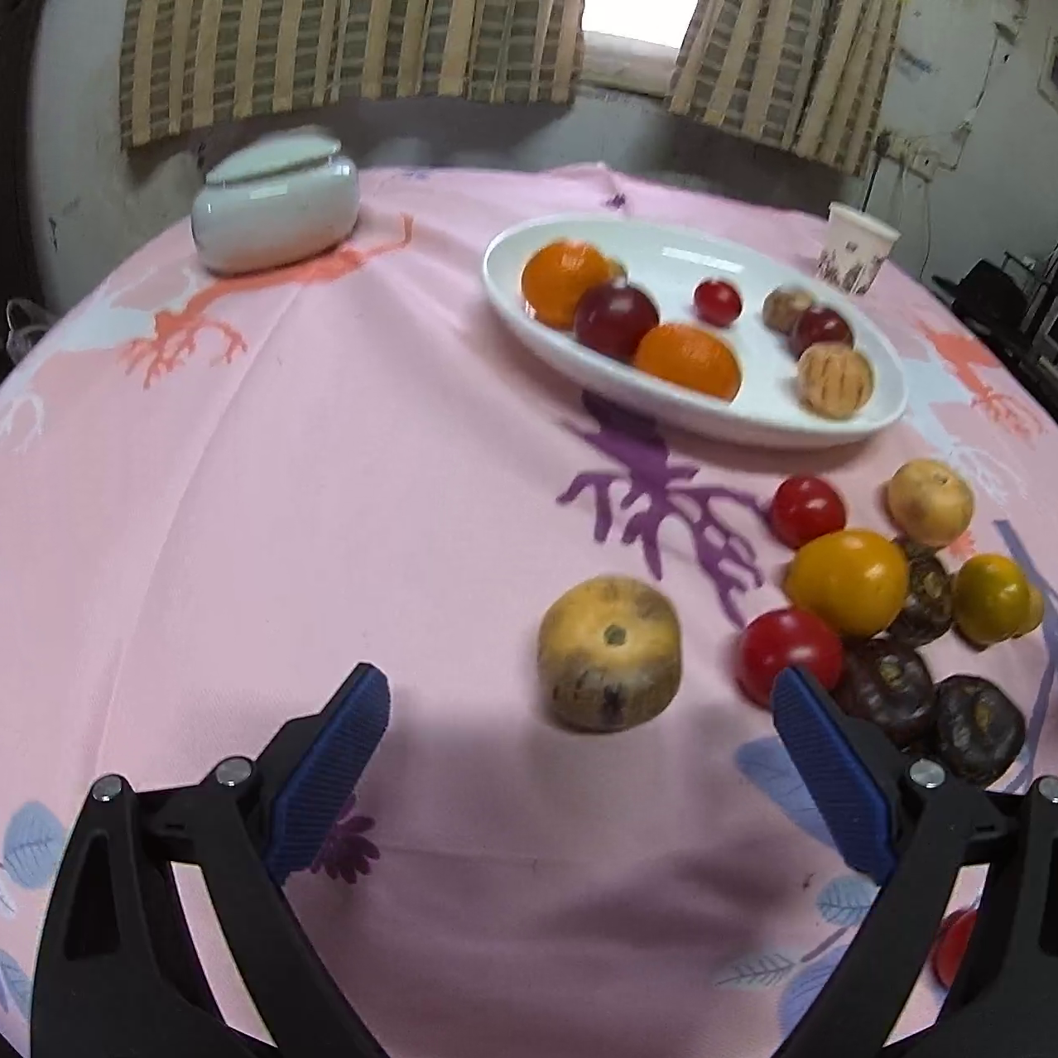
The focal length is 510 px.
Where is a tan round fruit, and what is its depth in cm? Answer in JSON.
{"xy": [608, 641], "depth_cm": 12.2}
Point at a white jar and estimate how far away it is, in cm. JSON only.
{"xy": [277, 204], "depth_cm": 24.6}
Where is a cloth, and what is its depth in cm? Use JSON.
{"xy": [227, 495], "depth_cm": 15.5}
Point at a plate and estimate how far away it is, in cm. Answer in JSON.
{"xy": [668, 263], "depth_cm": 33.2}
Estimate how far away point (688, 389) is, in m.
0.190
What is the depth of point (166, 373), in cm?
19.0
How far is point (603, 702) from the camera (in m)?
0.117
